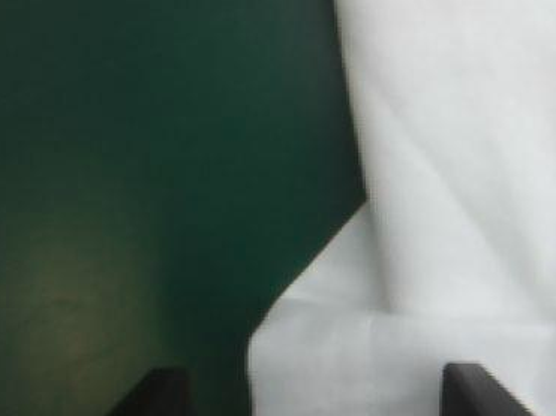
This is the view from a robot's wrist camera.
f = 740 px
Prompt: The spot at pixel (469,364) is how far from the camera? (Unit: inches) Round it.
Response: 4 inches from the camera.

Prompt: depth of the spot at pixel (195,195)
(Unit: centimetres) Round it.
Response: Maybe 16 centimetres.

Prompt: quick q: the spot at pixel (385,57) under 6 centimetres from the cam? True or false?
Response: False.

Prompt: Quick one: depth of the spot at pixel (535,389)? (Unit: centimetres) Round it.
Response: The camera is 14 centimetres from the spot at pixel (535,389).

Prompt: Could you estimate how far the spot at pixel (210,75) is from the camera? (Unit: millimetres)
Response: Roughly 153 millimetres.

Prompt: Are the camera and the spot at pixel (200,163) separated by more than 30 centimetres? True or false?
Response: False.

